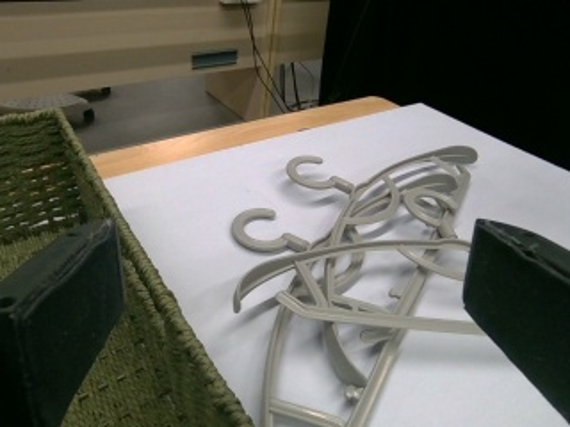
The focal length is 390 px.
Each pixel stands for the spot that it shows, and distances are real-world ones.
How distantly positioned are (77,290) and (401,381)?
0.273 meters

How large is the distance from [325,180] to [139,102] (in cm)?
179.1

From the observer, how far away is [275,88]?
1.845 metres

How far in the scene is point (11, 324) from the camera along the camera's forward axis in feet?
0.171

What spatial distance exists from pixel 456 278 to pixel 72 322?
357mm

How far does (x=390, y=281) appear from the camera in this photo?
0.366 meters

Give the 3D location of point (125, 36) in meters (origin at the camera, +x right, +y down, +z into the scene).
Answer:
(-0.562, -0.625, 1.313)

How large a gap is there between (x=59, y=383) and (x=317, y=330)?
0.266m

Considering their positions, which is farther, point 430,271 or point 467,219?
point 467,219

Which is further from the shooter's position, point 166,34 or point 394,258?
point 166,34

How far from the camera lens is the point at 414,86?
53.90 inches

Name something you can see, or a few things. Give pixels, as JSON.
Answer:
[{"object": "hangers", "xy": [357, 267]}]

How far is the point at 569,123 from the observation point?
98.5cm

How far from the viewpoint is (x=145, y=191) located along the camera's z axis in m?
0.426

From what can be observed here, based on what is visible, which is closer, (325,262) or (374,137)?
(325,262)

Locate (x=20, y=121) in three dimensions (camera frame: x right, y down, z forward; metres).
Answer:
(-0.212, -0.074, 0.292)

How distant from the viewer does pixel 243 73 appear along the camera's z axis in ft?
6.112

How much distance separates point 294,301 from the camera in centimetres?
29.8
